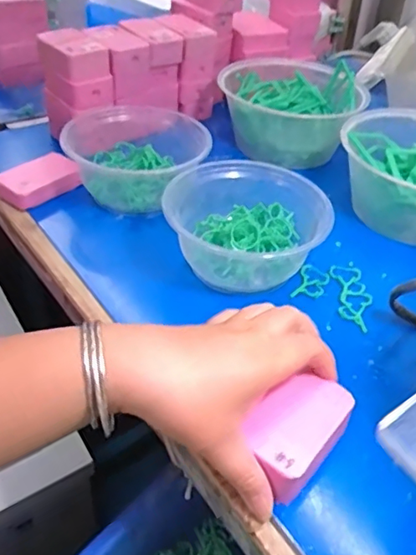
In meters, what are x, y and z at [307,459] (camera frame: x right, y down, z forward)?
(0.055, 0.099, 0.313)

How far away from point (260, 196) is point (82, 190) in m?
0.176

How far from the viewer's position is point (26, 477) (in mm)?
487

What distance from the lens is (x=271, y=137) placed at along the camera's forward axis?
576 mm

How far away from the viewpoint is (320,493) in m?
0.328

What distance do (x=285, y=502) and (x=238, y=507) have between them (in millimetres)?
27

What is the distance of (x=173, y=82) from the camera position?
627 millimetres

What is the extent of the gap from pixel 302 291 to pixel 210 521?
0.189 meters

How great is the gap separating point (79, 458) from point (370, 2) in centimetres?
81.5

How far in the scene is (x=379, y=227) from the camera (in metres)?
0.531

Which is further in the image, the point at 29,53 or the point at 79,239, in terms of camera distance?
the point at 29,53

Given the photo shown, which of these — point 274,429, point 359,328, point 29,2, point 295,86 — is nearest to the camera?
point 274,429

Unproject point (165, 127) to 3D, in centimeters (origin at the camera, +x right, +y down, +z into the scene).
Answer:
(-4.6, -16.3, 58.8)

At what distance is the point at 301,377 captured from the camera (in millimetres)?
352

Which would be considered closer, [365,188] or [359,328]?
[359,328]

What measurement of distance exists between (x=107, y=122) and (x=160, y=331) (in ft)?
1.028

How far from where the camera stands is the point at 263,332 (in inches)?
13.10

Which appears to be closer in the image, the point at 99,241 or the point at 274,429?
the point at 274,429

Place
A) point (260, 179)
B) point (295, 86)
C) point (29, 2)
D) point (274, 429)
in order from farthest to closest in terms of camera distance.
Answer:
point (29, 2) > point (295, 86) > point (260, 179) > point (274, 429)

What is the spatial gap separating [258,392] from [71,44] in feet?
1.327

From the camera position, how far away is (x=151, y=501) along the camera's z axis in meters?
0.392

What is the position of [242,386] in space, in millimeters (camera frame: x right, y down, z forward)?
(19, 58, 306)

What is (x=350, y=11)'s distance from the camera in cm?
87.1
